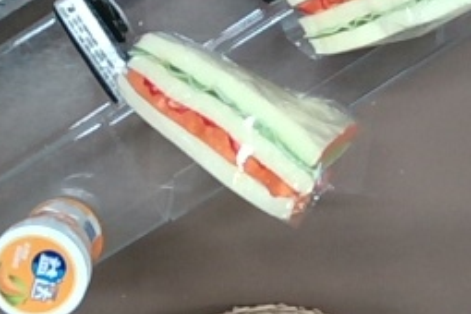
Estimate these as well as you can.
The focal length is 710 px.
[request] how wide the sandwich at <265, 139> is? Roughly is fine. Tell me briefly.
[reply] I'd say 56mm.
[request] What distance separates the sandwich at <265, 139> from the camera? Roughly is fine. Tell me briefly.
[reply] That's 365mm.
